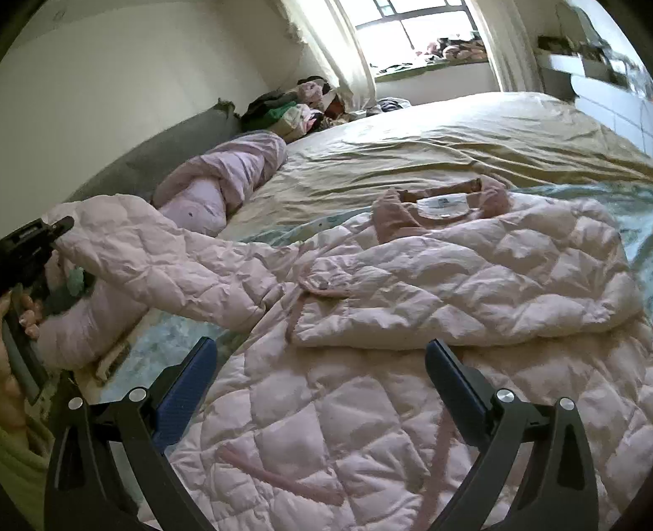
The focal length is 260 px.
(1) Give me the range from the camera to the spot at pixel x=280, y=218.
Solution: 703 millimeters
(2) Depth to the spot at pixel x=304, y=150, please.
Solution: 1303 millimeters
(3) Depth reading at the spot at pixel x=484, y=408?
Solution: 61 millimeters
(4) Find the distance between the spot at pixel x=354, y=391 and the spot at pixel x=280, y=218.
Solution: 562 millimeters
